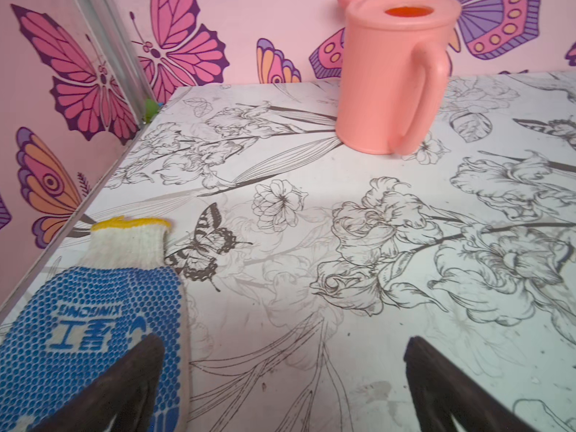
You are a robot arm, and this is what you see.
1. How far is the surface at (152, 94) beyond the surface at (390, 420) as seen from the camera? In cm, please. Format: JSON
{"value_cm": 30.4}
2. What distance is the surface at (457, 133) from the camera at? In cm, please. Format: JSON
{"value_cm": 29.3}
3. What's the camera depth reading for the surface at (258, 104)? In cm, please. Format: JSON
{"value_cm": 37.3}
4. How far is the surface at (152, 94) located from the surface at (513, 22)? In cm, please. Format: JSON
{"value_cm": 56.6}
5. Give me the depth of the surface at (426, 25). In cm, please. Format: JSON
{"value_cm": 18.5}
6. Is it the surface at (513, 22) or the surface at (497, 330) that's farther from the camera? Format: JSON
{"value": "surface at (513, 22)"}
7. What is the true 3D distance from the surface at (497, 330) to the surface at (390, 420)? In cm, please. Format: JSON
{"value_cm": 9.1}
